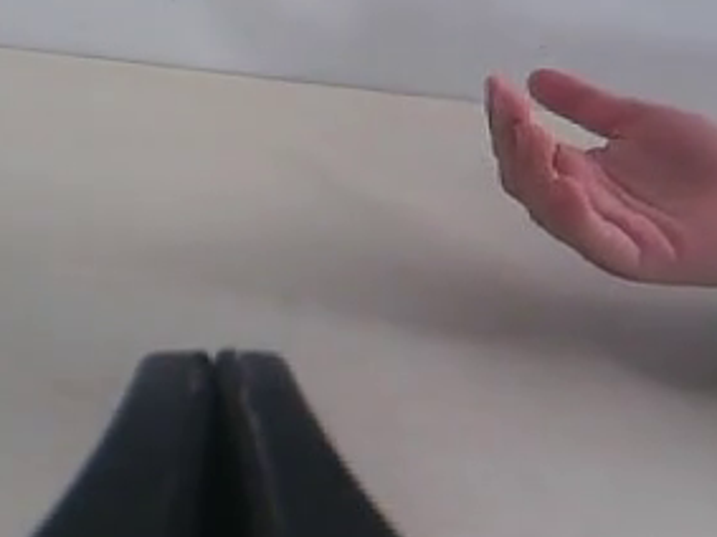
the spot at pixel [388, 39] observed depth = 76 centimeters
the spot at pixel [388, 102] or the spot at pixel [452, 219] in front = the spot at pixel [452, 219]
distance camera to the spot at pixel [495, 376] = 56 centimeters
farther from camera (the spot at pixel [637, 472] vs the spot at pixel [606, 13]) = the spot at pixel [606, 13]
